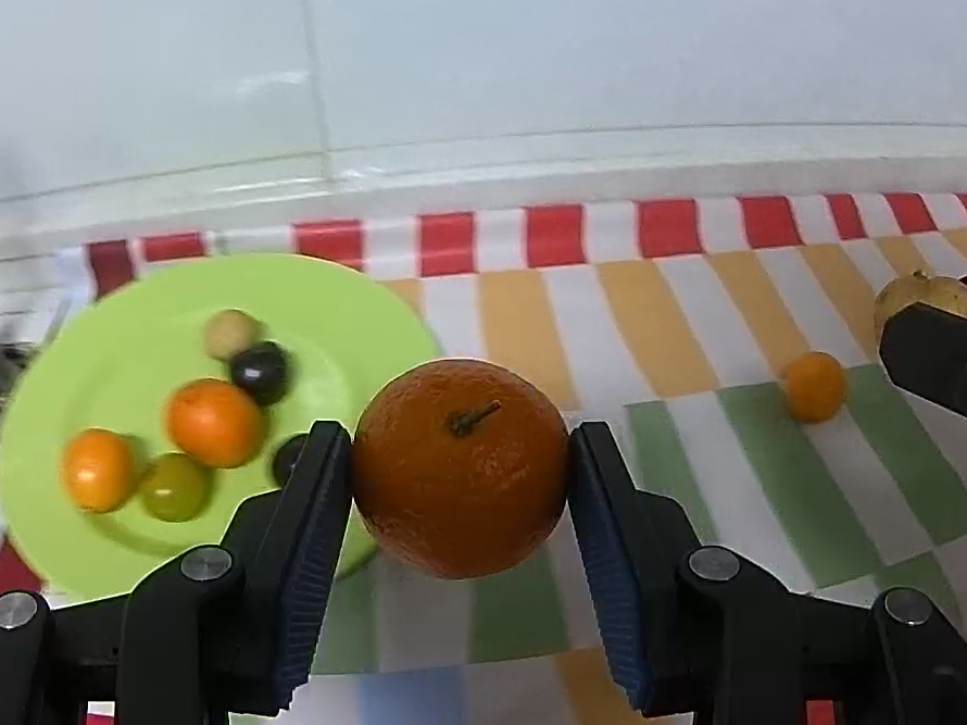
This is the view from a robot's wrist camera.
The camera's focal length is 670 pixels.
**From this photo, how wide is the large orange near x=456, y=450? Give it in millimeters. Leave out the unit.**
35

**Distance from the round lime-green plate near x=113, y=366 to the large orange near x=456, y=450? Give it in millimeters. Leave out the unit.**
278

**If you measured from the camera, would the round lime-green plate near x=113, y=366 or the large orange near x=456, y=450 be closer?**
large orange

